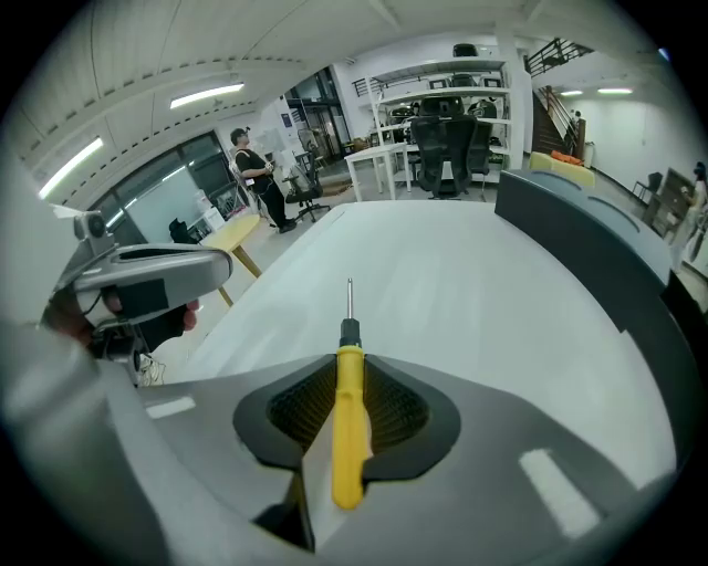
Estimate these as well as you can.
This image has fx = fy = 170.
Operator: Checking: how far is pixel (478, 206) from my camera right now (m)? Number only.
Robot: 0.234
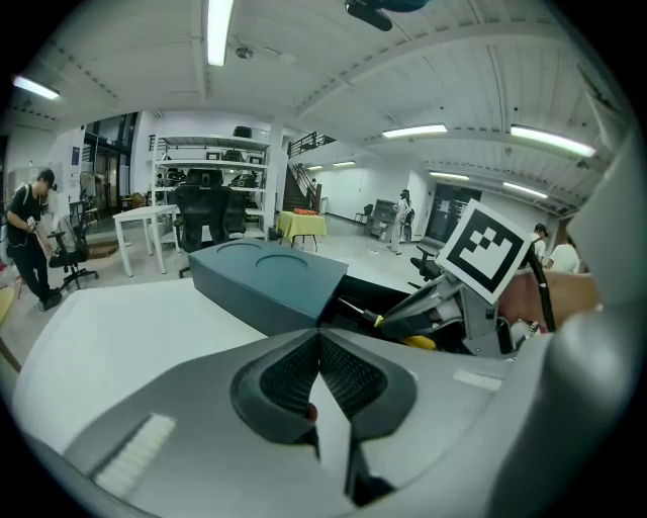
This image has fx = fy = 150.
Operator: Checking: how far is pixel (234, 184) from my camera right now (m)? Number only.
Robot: 2.430
